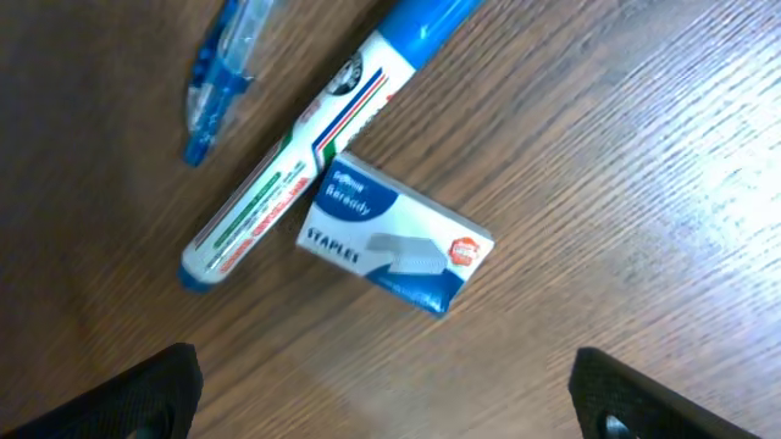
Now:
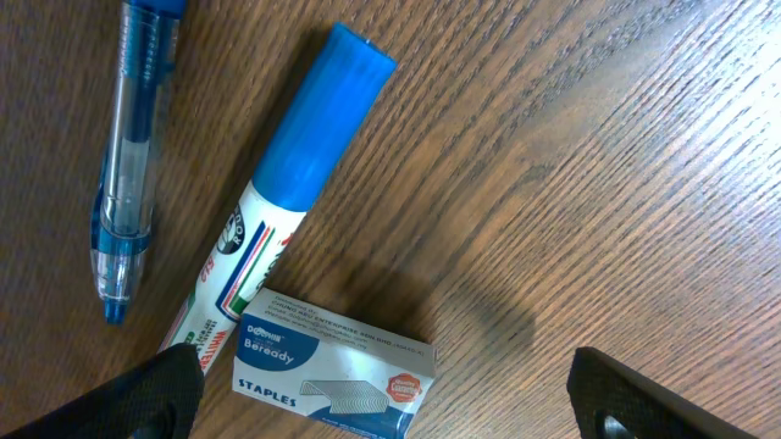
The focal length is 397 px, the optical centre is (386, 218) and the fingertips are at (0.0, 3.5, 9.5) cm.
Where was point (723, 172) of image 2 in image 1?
[759, 100]
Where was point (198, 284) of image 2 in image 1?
[296, 126]
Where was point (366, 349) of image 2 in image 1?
[438, 210]
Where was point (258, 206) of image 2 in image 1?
[381, 52]
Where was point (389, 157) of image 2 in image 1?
[490, 43]
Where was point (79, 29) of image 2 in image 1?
out of view
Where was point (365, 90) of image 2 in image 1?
out of view
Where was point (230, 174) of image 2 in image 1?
[342, 35]
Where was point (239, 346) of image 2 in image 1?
[320, 193]
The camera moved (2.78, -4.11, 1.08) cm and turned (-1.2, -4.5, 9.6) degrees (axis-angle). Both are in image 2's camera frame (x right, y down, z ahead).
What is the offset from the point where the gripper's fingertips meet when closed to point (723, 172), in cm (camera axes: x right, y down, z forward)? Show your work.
Same point in image 1: (759, 100)
Lens distortion: small
Corrected for the turn = (759, 100) rotated by (1.2, 4.5, -9.6) degrees = (797, 12)
Shift in y = 12 - 172 = -160 px
Pixels from centre = 12 - 218 = -206 px
Depth = (focal length · move down - pixels from centre · move ahead) / shift = (397 · (-4.11) - (-206) · 1.08) / (-160) = (-1631.67 - (-222.48)) / (-160) = -1409.19 / (-160) = 8.8 cm
Right of the camera = (x - centre x) · depth / focal length = (723 - 386) · 8.8 / 397 = 7.5 cm
Down from the camera = (y - centre y) · depth / focal length = (172 - 218) · 8.8 / 397 = -1.0 cm
Offset = (right, down, depth) - fingertips = (7.5, -1.0, 8.8) - (0.0, 3.5, 9.5) = (7.5, -4.5, -0.7) cm
Between the fingers? no
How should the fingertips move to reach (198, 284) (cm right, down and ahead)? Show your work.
Same point in image 1: (296, 126)
Lens distortion: small
Corrected for the turn = (296, 126) rotated by (1.2, 4.5, -9.6) degrees = (313, 132)
Shift in y = 132 - 284 = -152 px
Pixels from centre = 132 - 218 = -86 px
Depth = (focal length · move down - pixels from centre · move ahead) / shift = (397 · (-4.11) - (-86) · 1.08) / (-152) = (-1631.67 - (-92.88)) / (-152) = -1538.79 / (-152) = 10.1 cm
Right of the camera = (x - centre x) · depth / focal length = (198 - 386) · 10.1 / 397 = -4.8 cm
Down from the camera = (y - centre y) · depth / focal length = (284 - 218) · 10.1 / 397 = 1.7 cm
Offset = (right, down, depth) - fingertips = (-4.8, 1.7, 10.1) - (0.0, 3.5, 9.5) = (-4.8, -1.8, 0.6) cm
Between the fingers? maybe
